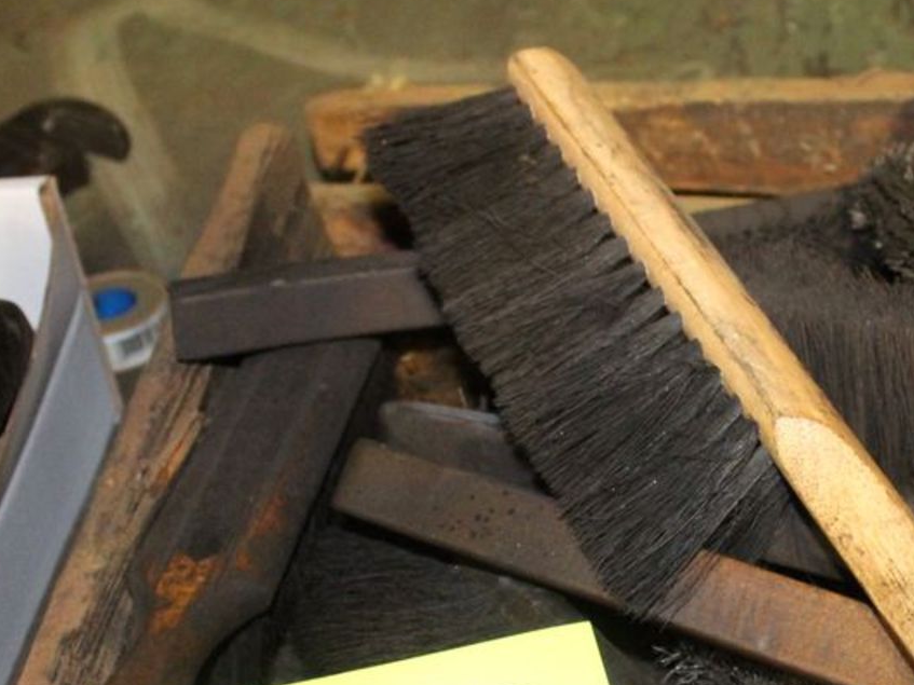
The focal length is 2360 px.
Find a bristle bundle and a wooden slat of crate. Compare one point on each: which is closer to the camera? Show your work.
Bristle bundle: at (578, 347), depth ≈ 69.0 cm
Wooden slat of crate: at (813, 122), depth ≈ 86.1 cm
Comparison: 69.0 < 86.1
Answer: bristle bundle
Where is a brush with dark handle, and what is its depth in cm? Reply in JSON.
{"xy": [889, 681], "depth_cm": 61.4}
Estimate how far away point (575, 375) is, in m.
0.69
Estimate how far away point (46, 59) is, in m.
1.13
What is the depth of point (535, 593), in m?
0.69
